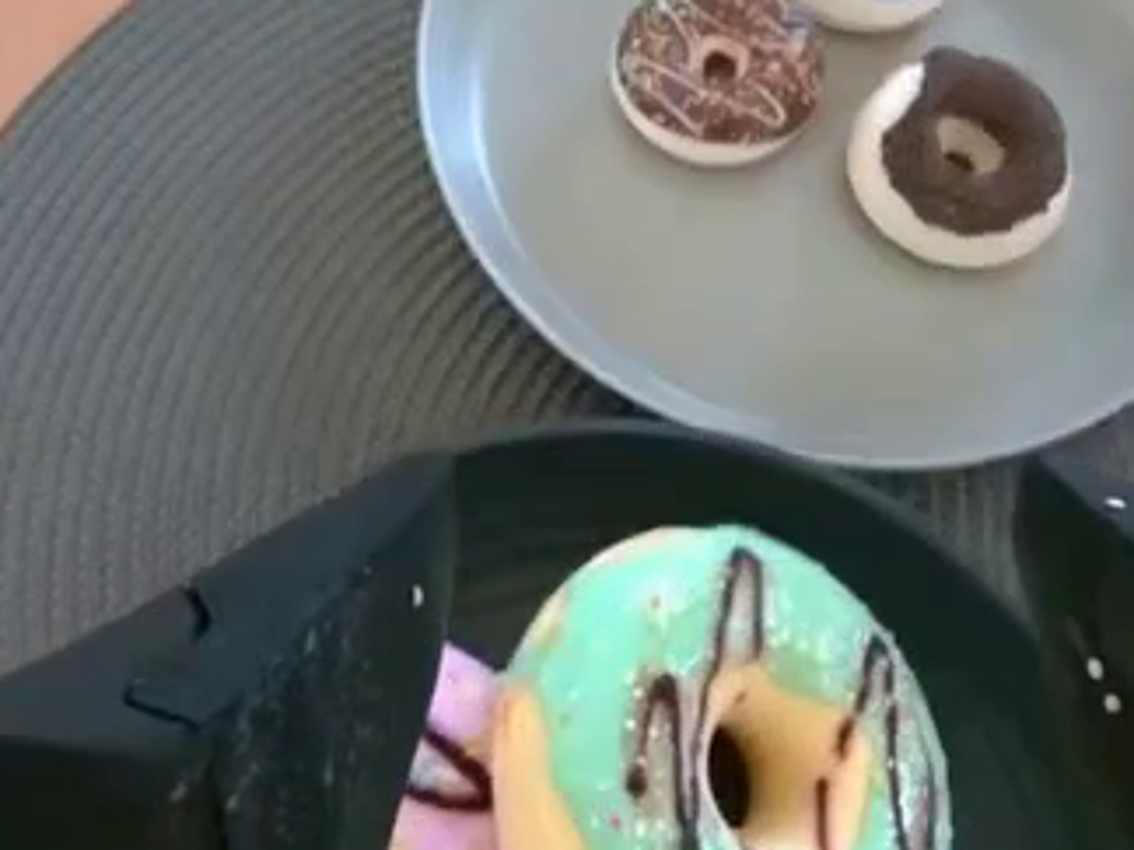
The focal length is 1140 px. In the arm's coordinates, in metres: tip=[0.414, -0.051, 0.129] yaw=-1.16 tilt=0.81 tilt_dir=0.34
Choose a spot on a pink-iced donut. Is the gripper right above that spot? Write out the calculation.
Pink-iced donut: pixel (456, 736)
Spot straight below the gripper: (634, 644)
Gap right in the picture ≈ -0.028 m
Gap up in the picture ≈ -0.011 m
Picture right, in the arm's axes = (cos(yaw), sin(yaw)) = (cos(-1.16), sin(-1.16)) = (0.399, -0.917)
Picture up, in the arm's axes = (-sin(yaw), cos(yaw)) = (0.917, 0.399)
Move = gap right × picture right + gap up × picture up = -0.028 × (0.399, -0.917) + (-0.011) × (0.917, 0.399) = (-0.021, 0.021) m
Goal = tip + move = (0.414, -0.051) + (-0.021, 0.021) = (0.393, -0.030) m
Distance to move = √((-0.021)² + 0.021²) = 0.030 m
Lined up (within 0.02 m)? 0.030 ≥ 0.02, so no
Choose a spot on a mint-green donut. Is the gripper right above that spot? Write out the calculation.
Mint-green donut: pixel (722, 729)
Spot straight below the gripper: (634, 644)
Gap right in the picture ≈ 0.016 m
Gap up in the picture ≈ -0.010 m
Picture right, in the arm's axes = (cos(yaw), sin(yaw)) = (cos(-1.16), sin(-1.16)) = (0.399, -0.917)
Picture up, in the arm's axes = (-sin(yaw), cos(yaw)) = (0.917, 0.399)
Move = gap right × picture right + gap up × picture up = 0.016 × (0.399, -0.917) + (-0.010) × (0.917, 0.399) = (-0.003, -0.019) m
Goal = tip + move = (0.414, -0.051) + (-0.003, -0.019) = (0.411, -0.070) m
Distance to move = √((-0.003)² + (-0.019)²) = 0.019 m
Lined up (within 0.02 m)? 0.019 < 0.02, so yes
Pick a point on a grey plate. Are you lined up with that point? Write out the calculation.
Grey plate: pixel (1118, 267)
Spot straight below the gripper: (634, 644)
Gap right in the picture ≈ 0.117 m
Gap up in the picture ≈ 0.094 m
Picture right, in the arm's axes = (cos(yaw), sin(yaw)) = (cos(-1.16), sin(-1.16)) = (0.399, -0.917)
Picture up, in the arm's axes = (-sin(yaw), cos(yaw)) = (0.917, 0.399)
Move = gap right × picture right + gap up × picture up = 0.117 × (0.399, -0.917) + 0.094 × (0.917, 0.399) = (0.133, -0.070) m
Goal = tip + move = (0.414, -0.051) + (0.133, -0.070) = (0.547, -0.121) m
Distance to move = √(0.133² + (-0.070)²) = 0.150 m
Lined up (within 0.02 m)? 0.150 ≥ 0.02, so no
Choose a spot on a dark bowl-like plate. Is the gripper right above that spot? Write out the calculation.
Dark bowl-like plate: pixel (628, 484)
Spot straight below the gripper: (634, 644)
Gap right in the picture ≈ 0.004 m
Gap up in the picture ≈ 0.039 m
Picture right, in the arm's axes = (cos(yaw), sin(yaw)) = (cos(-1.16), sin(-1.16)) = (0.399, -0.917)
Picture up, in the arm's axes = (-sin(yaw), cos(yaw)) = (0.917, 0.399)
Move = gap right × picture right + gap up × picture up = 0.004 × (0.399, -0.917) + 0.039 × (0.917, 0.399) = (0.037, 0.012) m
Goal = tip + move = (0.414, -0.051) + (0.037, 0.012) = (0.451, -0.039) m
Distance to move = √(0.037² + 0.012²) = 0.039 m
Lined up (within 0.02 m)? 0.039 ≥ 0.02, so no
